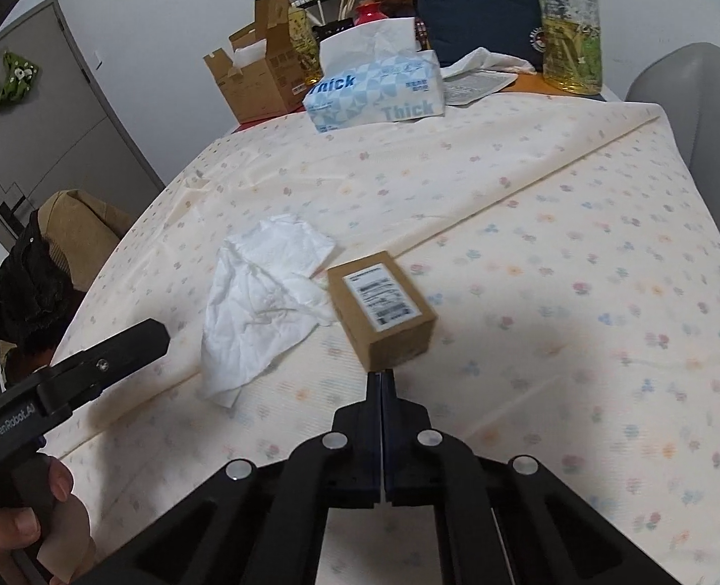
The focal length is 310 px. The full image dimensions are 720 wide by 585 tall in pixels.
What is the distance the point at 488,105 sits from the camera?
26.2 centimetres

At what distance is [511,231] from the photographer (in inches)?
6.40

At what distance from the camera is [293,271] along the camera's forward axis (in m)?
0.161

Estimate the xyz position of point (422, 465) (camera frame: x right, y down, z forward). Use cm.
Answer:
(1.6, 4.5, 7.0)

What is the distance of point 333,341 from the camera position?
0.508 feet

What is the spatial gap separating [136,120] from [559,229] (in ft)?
5.698

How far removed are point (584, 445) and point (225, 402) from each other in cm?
17.6

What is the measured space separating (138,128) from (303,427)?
1725 millimetres

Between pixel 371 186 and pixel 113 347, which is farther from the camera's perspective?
pixel 371 186

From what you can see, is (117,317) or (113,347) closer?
(113,347)

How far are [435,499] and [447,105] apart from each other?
340 millimetres

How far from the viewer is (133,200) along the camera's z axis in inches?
51.76

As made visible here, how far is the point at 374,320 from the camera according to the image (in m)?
0.120

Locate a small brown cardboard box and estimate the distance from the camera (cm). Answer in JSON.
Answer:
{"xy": [382, 308], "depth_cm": 12.3}

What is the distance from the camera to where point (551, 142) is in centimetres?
17.6

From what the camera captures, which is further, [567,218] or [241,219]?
[241,219]

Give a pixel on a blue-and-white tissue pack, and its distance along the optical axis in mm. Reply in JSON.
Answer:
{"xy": [375, 91], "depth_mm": 247}

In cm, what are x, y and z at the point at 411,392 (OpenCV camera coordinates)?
(2.2, 4.3, 12.8)

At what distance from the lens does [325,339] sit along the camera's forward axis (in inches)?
6.18
